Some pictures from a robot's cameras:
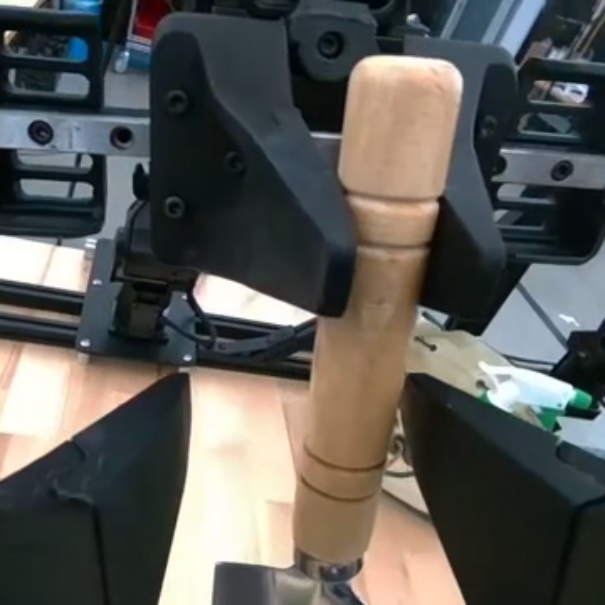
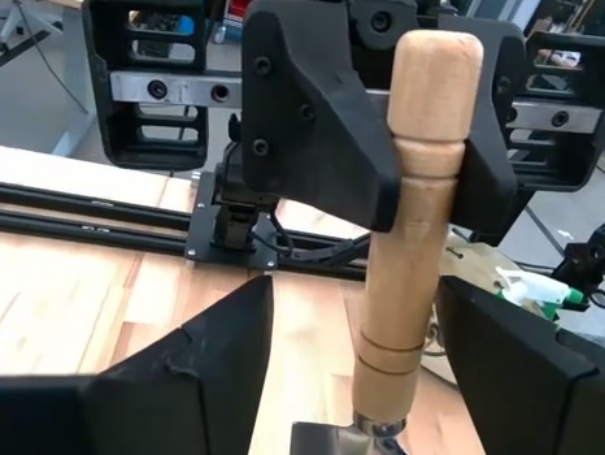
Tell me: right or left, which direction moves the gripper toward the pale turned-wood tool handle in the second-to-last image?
Right

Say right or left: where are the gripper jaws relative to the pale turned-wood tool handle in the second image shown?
Left

